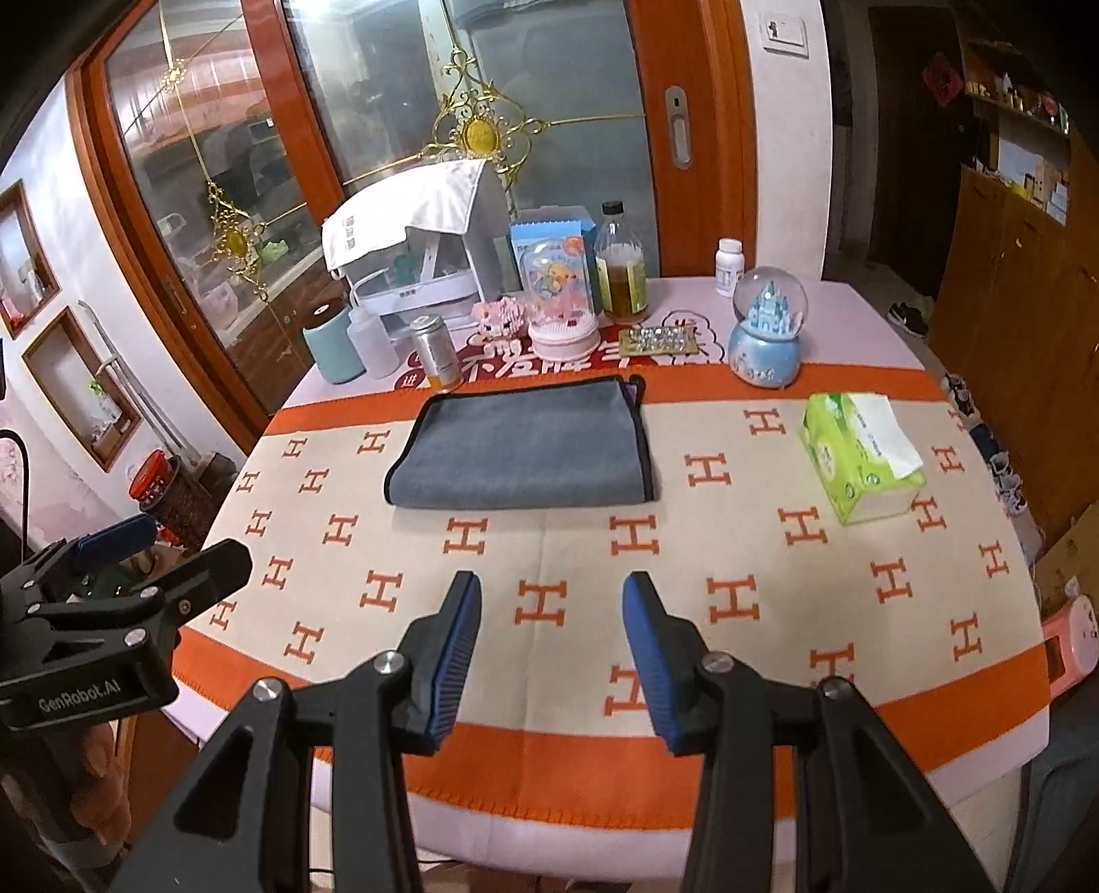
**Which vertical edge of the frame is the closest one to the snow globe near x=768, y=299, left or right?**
Right.

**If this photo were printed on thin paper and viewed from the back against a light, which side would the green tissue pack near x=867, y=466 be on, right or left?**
Left.

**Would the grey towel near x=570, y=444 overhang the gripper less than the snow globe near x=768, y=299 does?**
No.

